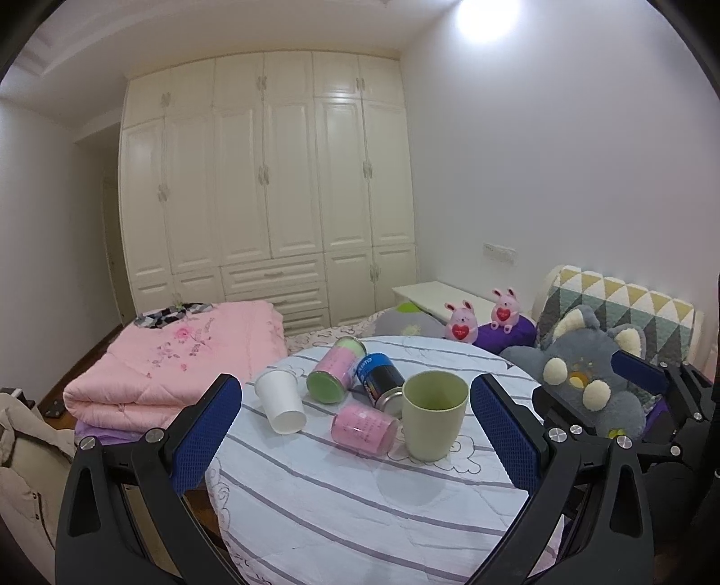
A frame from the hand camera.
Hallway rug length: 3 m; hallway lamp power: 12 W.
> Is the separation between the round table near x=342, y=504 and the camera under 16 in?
Yep
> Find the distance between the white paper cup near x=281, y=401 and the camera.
14.3 in
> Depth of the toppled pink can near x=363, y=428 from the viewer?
12.2 in
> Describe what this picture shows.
A robot's grippers frame a round table holding cups and cans, in a bedroom with a pink bed, a tall white wardrobe and plush toys.
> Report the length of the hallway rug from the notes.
The hallway rug is 3 m long.
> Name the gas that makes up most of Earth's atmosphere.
Nitrogen
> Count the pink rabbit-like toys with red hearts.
Two
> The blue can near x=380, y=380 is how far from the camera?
15.7 in
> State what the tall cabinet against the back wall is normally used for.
Storing clothes and belongings
